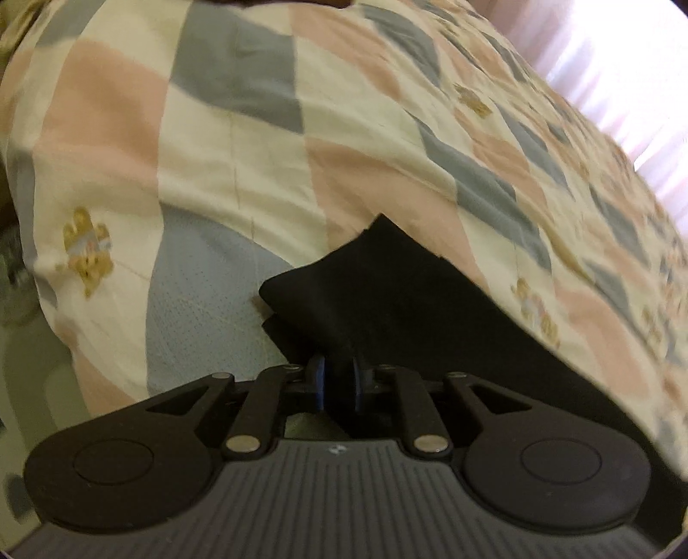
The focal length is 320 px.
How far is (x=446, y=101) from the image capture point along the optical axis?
0.364 m

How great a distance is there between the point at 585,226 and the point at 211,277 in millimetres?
485

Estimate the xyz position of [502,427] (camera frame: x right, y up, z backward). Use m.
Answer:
(0.037, -0.035, -0.061)

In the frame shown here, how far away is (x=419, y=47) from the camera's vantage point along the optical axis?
36.7 centimetres

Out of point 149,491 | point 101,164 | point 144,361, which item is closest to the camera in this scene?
point 149,491

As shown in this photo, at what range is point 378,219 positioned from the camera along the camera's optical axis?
0.703 ft

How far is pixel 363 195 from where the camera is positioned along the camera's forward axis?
8.96 inches

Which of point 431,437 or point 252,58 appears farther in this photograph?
point 252,58

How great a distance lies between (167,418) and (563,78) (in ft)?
6.589

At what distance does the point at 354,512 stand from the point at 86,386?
151 mm

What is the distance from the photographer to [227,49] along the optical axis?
0.730 feet

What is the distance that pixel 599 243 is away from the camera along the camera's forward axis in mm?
362

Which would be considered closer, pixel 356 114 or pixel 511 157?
pixel 356 114

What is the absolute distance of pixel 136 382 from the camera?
12.5cm

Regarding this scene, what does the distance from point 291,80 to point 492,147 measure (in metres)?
0.273

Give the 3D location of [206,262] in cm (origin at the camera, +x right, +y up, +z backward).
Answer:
(-7.5, 0.7, -17.0)

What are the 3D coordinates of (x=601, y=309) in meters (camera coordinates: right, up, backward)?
(0.297, -0.040, -0.271)

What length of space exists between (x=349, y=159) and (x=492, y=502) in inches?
9.11

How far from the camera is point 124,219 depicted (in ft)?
0.538

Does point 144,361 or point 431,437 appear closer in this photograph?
point 431,437

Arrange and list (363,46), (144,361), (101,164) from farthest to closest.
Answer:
(363,46) > (101,164) > (144,361)

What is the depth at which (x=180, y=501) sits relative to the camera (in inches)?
1.57

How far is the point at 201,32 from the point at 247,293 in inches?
10.07
